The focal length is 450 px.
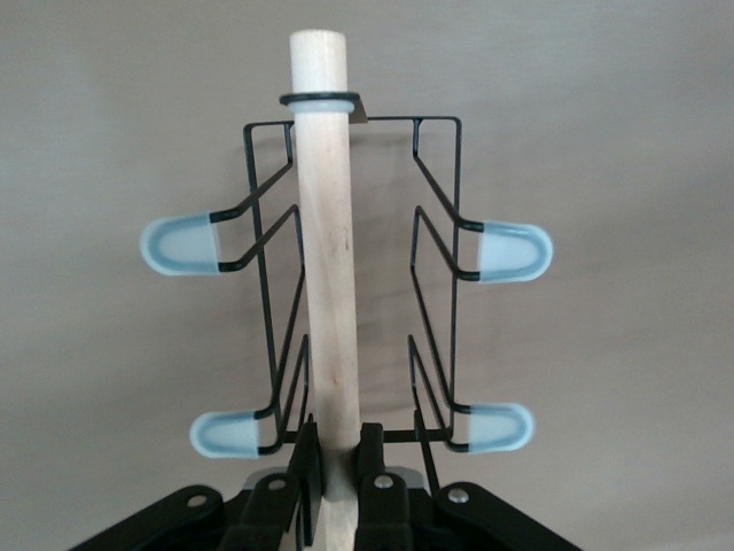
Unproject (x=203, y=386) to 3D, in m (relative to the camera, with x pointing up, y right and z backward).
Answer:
(-0.095, -0.150, -0.397)

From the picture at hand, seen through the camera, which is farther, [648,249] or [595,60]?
[648,249]

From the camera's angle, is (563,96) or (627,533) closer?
(563,96)

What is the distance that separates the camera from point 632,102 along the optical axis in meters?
0.327

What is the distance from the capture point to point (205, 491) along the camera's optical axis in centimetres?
11.3

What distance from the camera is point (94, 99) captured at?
32.0cm

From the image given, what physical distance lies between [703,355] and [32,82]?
58.5 cm

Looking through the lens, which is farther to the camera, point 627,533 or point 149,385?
point 627,533

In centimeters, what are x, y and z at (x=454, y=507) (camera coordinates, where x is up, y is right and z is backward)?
(-5.4, 2.0, -10.5)

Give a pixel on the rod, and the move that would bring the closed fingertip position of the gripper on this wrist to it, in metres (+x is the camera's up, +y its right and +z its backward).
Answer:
(328, 265), offset (0.066, -0.002, 0.038)

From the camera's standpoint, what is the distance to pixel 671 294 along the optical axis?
0.376 m

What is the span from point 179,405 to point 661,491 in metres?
0.480

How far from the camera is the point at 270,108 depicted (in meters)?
0.324

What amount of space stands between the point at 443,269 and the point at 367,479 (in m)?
0.261

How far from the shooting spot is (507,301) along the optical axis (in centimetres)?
37.6

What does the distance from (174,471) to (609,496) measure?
0.433 metres

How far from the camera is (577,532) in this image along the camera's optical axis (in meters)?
0.461

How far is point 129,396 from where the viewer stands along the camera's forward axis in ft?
1.308
